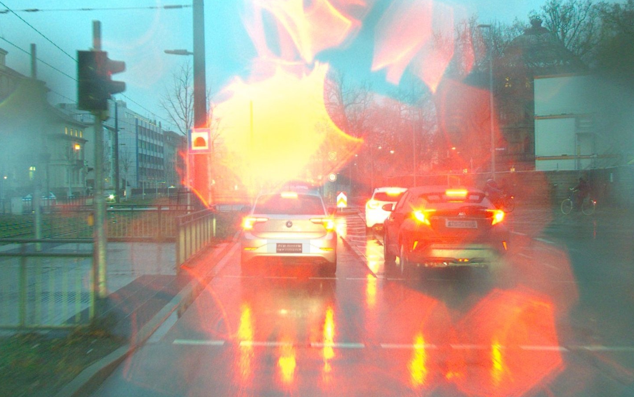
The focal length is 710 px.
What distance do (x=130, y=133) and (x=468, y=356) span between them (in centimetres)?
1010

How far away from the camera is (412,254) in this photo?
11508 mm

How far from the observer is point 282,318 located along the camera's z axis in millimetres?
11859

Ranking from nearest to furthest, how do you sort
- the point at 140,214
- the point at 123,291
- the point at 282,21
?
the point at 123,291, the point at 282,21, the point at 140,214

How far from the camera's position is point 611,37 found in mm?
70970

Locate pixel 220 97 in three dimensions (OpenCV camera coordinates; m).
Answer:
(-2.41, -2.40, 17.75)

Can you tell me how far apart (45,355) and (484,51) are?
66890 mm

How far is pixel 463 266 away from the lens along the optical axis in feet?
37.5

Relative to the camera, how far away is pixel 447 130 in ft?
37.3

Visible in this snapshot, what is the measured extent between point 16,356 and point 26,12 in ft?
44.8

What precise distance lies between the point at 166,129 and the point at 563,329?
39.1ft

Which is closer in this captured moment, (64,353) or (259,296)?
(64,353)

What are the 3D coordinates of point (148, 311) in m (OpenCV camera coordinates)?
(-2.01, 1.28, 8.49)

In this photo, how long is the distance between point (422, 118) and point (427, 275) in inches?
94.1

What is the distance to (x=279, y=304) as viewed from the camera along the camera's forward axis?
1187 centimetres

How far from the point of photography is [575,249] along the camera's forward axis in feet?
168

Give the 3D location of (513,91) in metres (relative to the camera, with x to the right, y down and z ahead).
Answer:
(3.09, -1.60, 11.24)

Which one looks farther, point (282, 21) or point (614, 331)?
point (282, 21)

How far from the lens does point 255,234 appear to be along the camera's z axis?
39.4ft

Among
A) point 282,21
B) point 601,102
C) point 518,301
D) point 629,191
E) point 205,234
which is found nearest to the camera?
point 518,301

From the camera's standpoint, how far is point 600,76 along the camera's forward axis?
165ft

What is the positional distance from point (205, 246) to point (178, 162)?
8.66 ft

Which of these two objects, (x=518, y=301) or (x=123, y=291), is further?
(x=518, y=301)
